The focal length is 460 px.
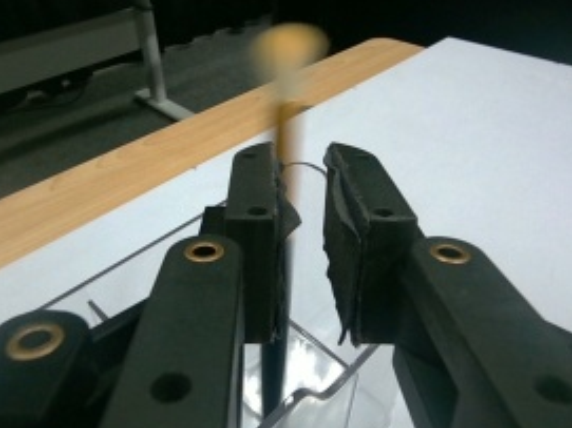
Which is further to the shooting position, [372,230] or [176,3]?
[176,3]

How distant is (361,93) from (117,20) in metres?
1.472

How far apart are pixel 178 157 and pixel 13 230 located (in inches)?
5.42

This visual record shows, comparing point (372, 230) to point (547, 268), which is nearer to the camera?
point (372, 230)

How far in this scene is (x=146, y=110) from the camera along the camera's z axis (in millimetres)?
1839

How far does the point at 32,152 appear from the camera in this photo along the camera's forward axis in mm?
1583

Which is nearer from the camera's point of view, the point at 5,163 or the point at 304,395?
the point at 304,395

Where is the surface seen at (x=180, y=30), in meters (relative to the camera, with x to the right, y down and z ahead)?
(-0.537, -0.933, 2.282)

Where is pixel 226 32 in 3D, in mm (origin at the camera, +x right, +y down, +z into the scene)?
(-333, -1020, 2534)

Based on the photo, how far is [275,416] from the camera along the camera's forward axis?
92 millimetres

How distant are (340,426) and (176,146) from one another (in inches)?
12.65

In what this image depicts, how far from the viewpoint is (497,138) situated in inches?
15.02

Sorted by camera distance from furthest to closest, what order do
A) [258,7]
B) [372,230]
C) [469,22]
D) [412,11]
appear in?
[258,7] > [412,11] > [469,22] > [372,230]

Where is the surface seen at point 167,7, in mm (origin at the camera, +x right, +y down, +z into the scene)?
(-574, -1003, 2171)

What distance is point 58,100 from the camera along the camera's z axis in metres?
1.912

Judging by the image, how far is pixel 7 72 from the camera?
142.0cm

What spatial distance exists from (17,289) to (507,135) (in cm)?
37.4

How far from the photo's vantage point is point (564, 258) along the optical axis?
10.75 inches

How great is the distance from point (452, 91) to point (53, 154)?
1487 millimetres

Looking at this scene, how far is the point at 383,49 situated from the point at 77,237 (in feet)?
1.509

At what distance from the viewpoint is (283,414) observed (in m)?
0.092

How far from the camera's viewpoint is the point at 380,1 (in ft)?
3.644

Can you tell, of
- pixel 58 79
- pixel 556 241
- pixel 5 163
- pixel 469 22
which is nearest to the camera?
pixel 556 241
